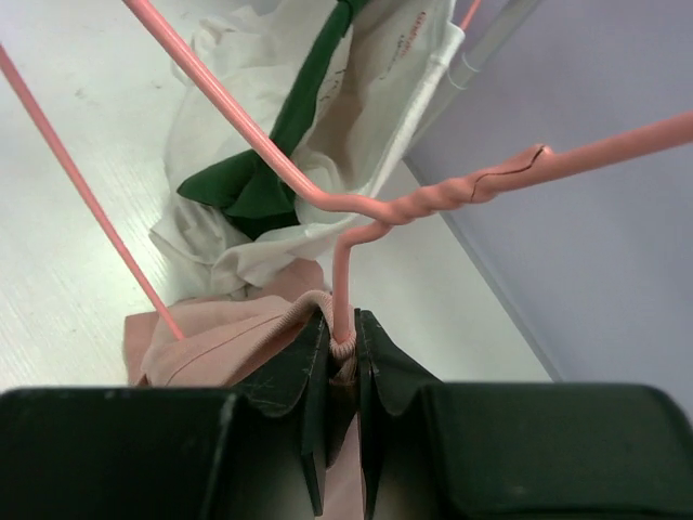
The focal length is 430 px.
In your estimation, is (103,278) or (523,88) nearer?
(103,278)

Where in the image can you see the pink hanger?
(417, 206)

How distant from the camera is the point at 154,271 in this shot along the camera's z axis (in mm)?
466

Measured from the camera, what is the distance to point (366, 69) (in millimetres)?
503

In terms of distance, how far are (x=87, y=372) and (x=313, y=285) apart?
23.8cm

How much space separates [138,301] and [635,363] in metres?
0.652

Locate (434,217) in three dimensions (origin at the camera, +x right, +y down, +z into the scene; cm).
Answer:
(14.6, -6.5, 67.5)

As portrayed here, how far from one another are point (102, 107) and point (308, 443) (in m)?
0.546

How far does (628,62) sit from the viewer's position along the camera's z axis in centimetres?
44.5

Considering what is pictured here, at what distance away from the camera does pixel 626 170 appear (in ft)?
1.613

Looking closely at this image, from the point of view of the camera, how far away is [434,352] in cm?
59.2

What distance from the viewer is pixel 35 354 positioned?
0.396 meters

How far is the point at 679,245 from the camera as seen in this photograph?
1.599 ft

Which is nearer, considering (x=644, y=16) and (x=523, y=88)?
(x=644, y=16)

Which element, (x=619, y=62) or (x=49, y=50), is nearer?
(x=619, y=62)

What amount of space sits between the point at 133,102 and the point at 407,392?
56.0cm

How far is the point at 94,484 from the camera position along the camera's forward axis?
0.029 m

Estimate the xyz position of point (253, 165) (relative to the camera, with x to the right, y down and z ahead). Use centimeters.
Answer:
(-5.8, -6.1, 27.9)
